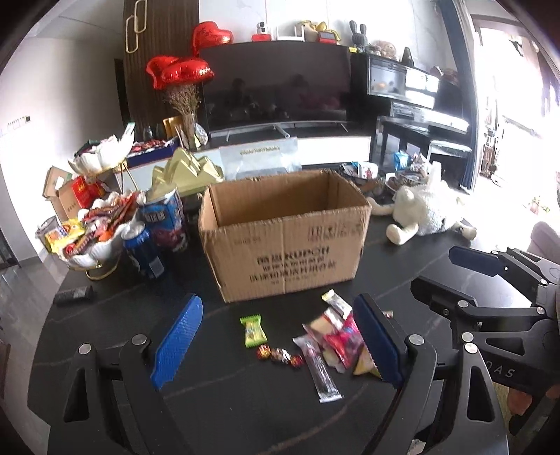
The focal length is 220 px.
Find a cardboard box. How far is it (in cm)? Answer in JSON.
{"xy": [288, 232], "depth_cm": 27.4}
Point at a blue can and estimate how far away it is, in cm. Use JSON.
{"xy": [140, 247], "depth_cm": 33.5}
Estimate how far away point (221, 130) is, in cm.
149.0
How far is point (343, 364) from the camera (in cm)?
24.3
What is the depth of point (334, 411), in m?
0.199
